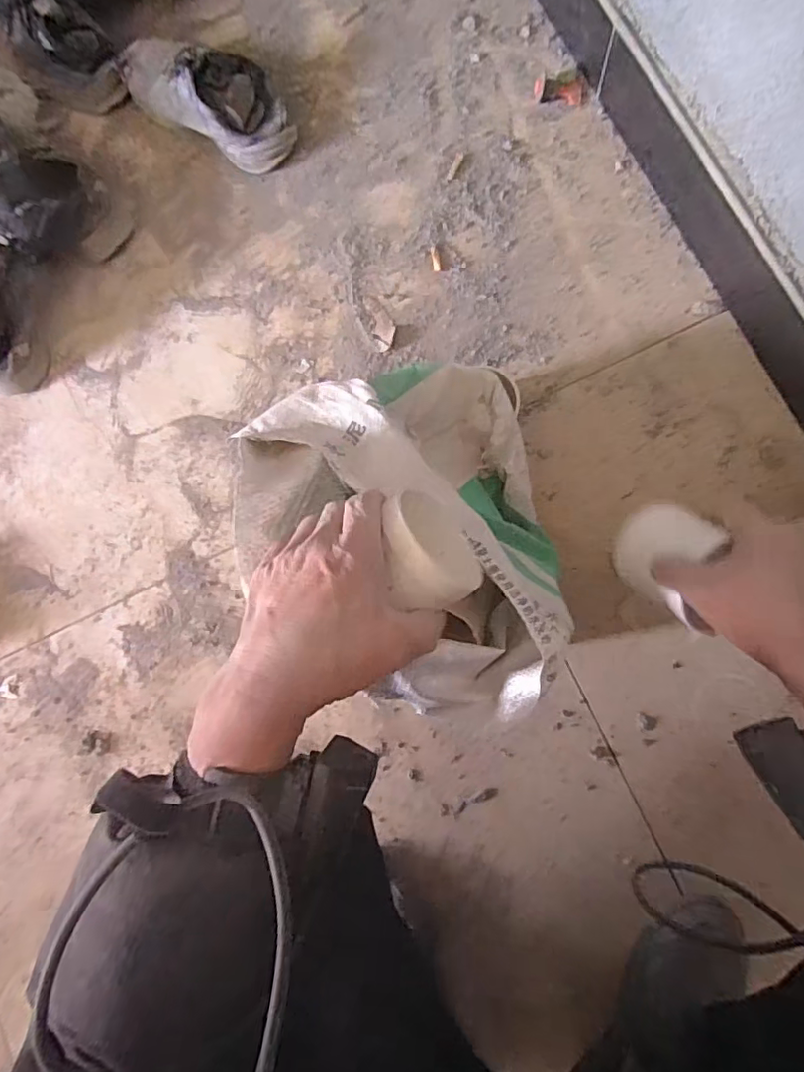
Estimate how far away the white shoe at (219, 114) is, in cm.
73.8
